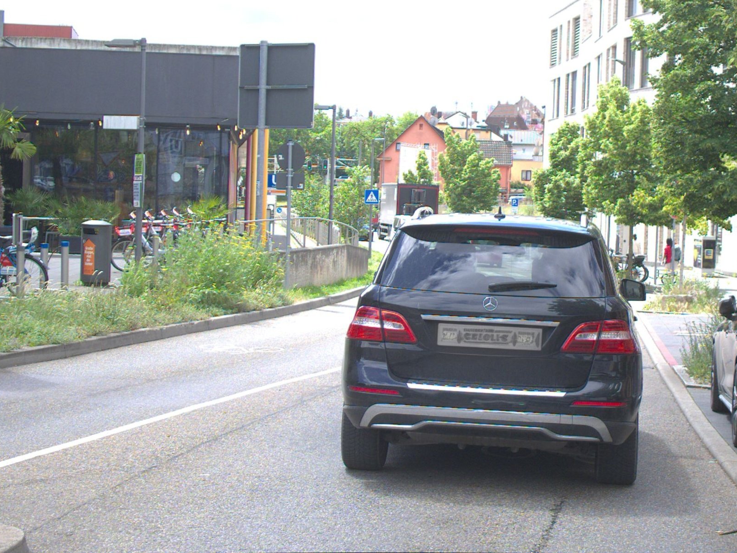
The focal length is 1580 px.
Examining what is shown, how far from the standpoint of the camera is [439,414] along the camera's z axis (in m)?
9.25

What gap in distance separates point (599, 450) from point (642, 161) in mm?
41944

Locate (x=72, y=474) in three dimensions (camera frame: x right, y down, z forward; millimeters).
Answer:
(-1852, 1230, 9881)

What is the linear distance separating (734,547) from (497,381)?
1.68 m

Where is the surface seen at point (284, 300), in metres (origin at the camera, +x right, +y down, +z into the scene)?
(-1.43, 0.40, 26.95)

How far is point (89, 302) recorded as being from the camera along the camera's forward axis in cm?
2151

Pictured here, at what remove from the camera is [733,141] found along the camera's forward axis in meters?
18.4

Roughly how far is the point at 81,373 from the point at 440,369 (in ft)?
25.8

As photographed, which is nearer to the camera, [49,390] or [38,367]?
[49,390]

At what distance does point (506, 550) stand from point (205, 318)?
14.9 m

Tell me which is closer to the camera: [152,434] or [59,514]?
[59,514]

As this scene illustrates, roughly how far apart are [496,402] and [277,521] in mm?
1440

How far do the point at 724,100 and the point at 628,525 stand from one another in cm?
1176

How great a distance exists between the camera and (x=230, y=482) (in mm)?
9766

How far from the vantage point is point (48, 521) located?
8.40 m

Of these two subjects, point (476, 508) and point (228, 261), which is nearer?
point (476, 508)

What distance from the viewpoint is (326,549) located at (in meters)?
7.88

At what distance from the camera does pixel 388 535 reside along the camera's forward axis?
27.7ft

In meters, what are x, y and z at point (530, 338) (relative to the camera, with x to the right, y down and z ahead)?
(0.95, 0.36, 9.27)

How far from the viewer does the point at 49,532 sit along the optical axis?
812 centimetres

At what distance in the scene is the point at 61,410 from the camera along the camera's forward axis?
13157 millimetres

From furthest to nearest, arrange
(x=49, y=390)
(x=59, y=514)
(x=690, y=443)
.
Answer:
(x=49, y=390), (x=690, y=443), (x=59, y=514)

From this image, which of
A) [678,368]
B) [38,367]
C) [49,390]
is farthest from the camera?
[678,368]
